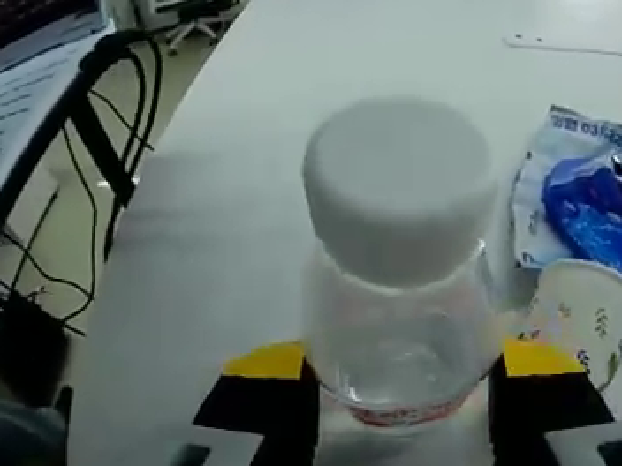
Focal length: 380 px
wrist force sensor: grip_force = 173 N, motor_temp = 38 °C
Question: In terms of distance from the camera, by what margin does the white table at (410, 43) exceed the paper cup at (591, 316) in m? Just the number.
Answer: 0.323

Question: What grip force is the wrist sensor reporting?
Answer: 173 N

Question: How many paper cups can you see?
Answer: Just one

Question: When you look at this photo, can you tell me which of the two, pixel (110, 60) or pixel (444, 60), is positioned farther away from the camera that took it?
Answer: pixel (444, 60)

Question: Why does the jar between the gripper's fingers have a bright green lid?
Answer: Its lid is white, not green.

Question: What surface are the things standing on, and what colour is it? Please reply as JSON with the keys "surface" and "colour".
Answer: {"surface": "table", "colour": "white"}

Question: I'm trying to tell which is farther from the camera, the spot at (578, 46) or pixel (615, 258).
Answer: spot at (578, 46)

